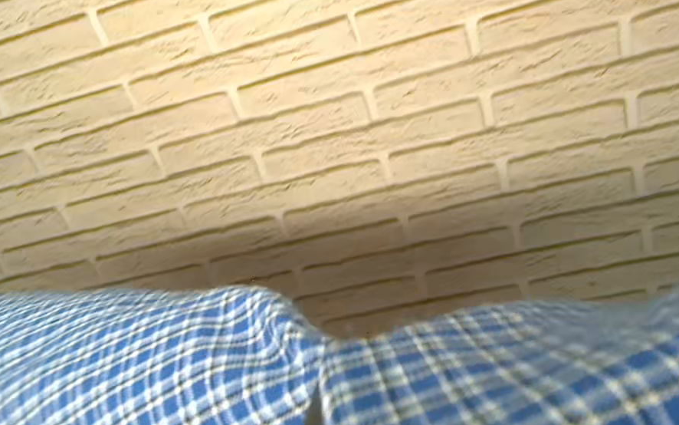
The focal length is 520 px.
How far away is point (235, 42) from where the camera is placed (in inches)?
23.69

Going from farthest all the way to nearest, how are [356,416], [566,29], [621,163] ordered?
[621,163]
[566,29]
[356,416]

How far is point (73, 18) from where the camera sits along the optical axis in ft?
1.985

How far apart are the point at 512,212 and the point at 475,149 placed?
10.4 centimetres

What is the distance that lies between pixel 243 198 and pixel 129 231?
0.586 feet

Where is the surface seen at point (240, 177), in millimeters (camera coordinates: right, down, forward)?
(-132, -48, 698)

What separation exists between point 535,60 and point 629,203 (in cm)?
23.4

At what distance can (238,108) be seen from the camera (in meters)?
0.647

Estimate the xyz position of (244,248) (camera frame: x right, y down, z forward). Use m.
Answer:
(-0.134, 0.043, 0.758)

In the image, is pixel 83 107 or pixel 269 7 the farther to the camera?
pixel 83 107

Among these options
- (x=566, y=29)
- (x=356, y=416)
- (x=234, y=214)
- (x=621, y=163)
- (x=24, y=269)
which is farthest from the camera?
(x=24, y=269)

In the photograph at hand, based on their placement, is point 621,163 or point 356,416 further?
point 621,163

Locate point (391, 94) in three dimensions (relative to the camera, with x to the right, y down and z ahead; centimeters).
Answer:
(6.4, -13.8, 62.2)

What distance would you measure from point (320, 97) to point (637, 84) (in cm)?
38.5

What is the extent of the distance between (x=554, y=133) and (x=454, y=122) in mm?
127

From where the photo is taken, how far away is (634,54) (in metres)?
0.576

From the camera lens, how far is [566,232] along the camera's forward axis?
705 mm

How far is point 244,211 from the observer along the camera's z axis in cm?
72.5

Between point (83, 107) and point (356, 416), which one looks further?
point (83, 107)

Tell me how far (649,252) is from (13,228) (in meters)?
0.903

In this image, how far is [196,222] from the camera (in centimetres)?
74.1

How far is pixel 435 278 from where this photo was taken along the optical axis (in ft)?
2.494

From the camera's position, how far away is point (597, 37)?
0.569 m
